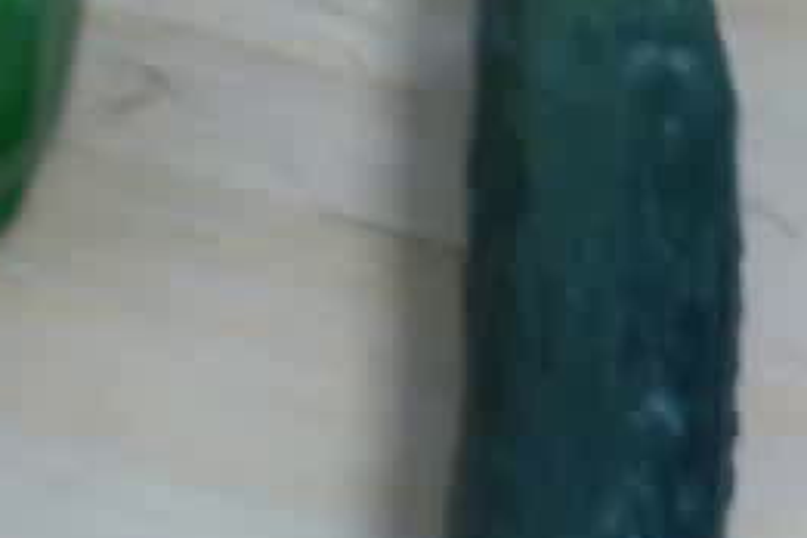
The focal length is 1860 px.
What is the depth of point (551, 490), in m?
0.250
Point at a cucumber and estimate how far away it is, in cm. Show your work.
Location: (595, 474)
Endpoints: (462, 429), (730, 447)
Size in the image = √((730 - 462)² + (447 - 429)²) = 269 px
Physical size ≈ 3.6 cm
Depth = focal length × physical size / size in the image = 1860 × 3.6 / 269 = 24.9 cm
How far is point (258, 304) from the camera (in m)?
0.303
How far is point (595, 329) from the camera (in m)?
0.254
